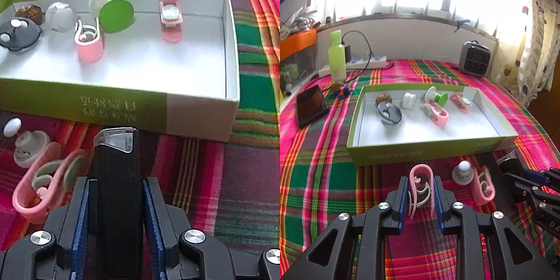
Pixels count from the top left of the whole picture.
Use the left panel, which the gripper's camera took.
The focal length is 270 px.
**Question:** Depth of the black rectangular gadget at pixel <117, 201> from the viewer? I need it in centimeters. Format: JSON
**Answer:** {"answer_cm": 10.5}

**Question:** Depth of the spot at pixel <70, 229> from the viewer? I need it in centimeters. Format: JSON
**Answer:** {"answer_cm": 8.5}

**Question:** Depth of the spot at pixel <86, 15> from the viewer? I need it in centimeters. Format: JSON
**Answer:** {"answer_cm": 25.7}

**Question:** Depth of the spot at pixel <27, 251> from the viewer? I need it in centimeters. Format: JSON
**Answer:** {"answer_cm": 7.2}

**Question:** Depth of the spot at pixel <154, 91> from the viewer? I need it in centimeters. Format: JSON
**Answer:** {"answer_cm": 13.6}

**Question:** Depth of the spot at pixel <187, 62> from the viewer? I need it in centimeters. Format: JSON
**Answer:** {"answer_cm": 20.1}

